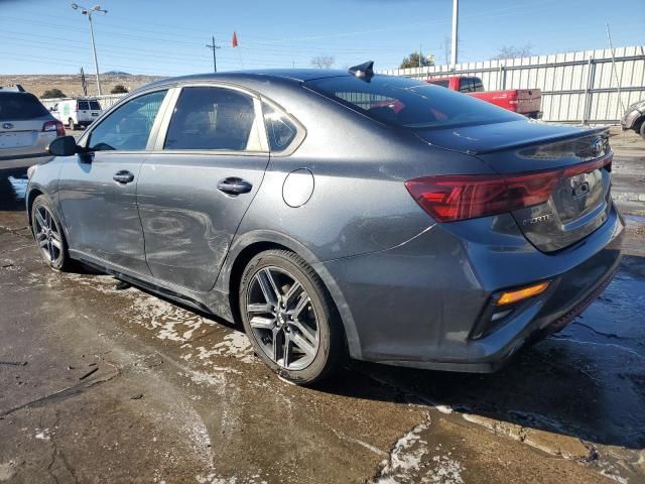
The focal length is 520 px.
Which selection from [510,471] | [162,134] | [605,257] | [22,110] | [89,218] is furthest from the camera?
[22,110]

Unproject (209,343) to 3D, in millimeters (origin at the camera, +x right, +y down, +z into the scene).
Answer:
(-742, 663, 3385)

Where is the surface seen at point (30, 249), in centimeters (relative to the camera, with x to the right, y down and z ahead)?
(-332, 9, 589)

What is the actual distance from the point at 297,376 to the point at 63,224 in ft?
9.38

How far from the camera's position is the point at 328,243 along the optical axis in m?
2.41

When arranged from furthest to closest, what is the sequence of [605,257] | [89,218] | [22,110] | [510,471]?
[22,110] → [89,218] → [605,257] → [510,471]

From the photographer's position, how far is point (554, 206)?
229 cm

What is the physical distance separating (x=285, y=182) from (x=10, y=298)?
3.04 meters

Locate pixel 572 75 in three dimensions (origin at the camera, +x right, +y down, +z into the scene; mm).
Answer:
(9872, -6575, 20391)

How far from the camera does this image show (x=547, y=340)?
128 inches

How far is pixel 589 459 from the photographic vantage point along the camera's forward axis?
219 centimetres

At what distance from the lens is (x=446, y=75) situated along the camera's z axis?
2367 centimetres

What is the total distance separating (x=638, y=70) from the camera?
19.0 metres

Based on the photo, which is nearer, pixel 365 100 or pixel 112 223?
pixel 365 100

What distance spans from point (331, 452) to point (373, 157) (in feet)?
4.38

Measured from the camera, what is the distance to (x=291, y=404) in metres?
2.68

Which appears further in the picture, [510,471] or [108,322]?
[108,322]

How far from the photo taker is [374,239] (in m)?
2.29

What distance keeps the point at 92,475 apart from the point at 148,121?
235cm

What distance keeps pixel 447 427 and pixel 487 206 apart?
1.08m

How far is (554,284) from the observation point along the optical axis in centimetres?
223

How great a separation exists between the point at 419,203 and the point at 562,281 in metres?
0.73

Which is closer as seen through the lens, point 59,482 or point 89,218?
point 59,482
